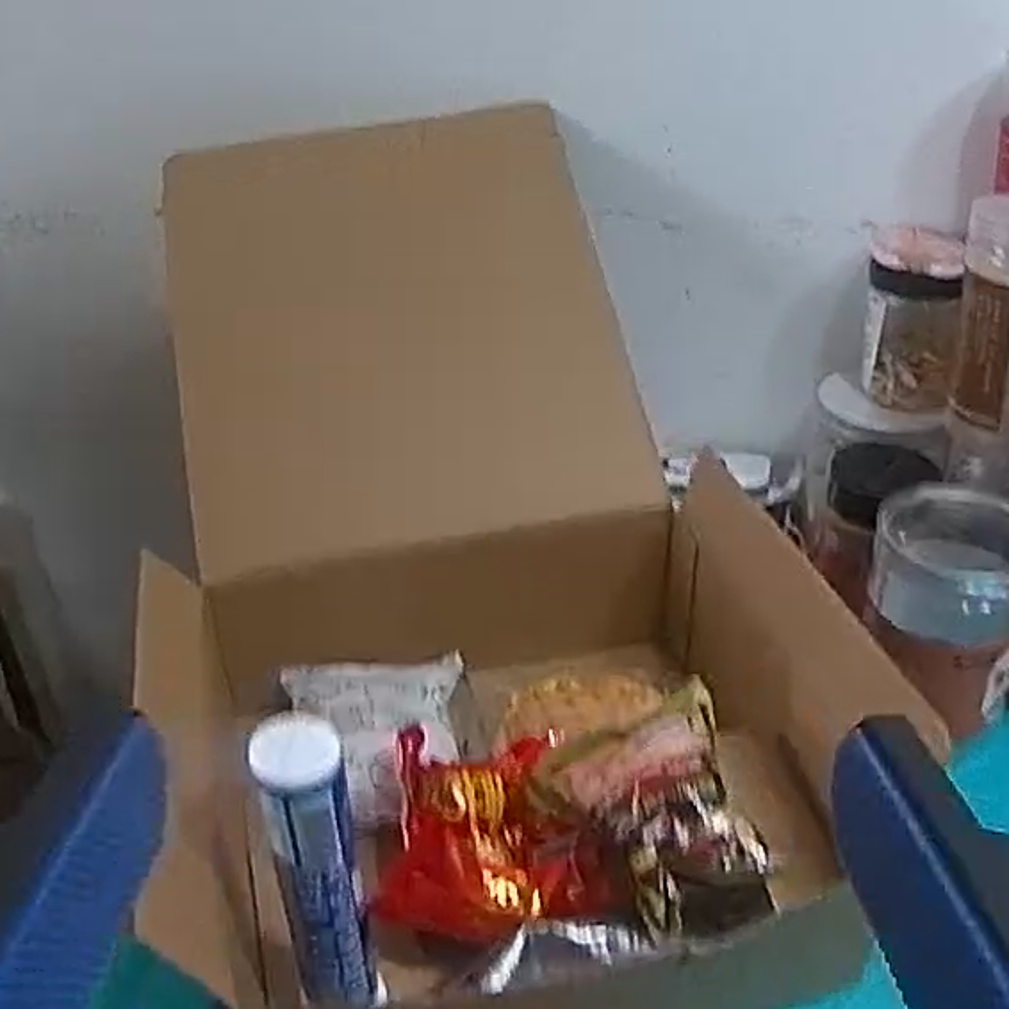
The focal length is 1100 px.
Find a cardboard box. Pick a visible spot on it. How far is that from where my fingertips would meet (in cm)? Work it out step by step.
Where the fingertips would meet: pixel (485, 713), depth ≈ 13.1 cm
Cardboard box: pixel (418, 441), depth ≈ 52.5 cm
Forward = object depth − fingertip depth = 52.5 − 13.1 = 39.4 cm
Right of the fingertips ≈ -3.3 cm
Down from the fingertips ≈ -2.9 cm
Straight-line distance = √(forward² + right² + down²) = √(39.4² + (-3.3)² + (-2.9)²) = 39.6 cm
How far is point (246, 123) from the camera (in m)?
0.670
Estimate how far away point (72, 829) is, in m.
0.089
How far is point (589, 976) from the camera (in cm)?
30.3
